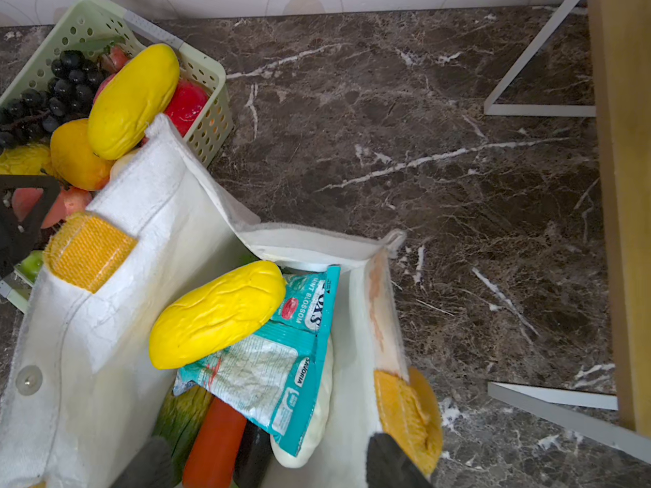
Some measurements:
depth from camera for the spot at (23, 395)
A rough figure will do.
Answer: In camera coordinates, the spot at (23, 395) has a depth of 152 millimeters.
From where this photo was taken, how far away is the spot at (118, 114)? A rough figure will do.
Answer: In camera coordinates, the spot at (118, 114) has a depth of 313 millimeters.
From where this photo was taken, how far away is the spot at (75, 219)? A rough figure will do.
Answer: The depth at the spot at (75, 219) is 167 millimeters.
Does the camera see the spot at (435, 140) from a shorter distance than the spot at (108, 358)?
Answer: no
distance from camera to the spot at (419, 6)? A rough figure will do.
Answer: The distance between the lens and the spot at (419, 6) is 469 millimeters.
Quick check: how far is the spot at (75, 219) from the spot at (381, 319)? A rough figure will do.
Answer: Measured point to point, the spot at (75, 219) and the spot at (381, 319) are 166 millimeters apart.
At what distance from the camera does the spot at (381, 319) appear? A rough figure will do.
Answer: Looking through the camera, the spot at (381, 319) is about 170 millimeters away.
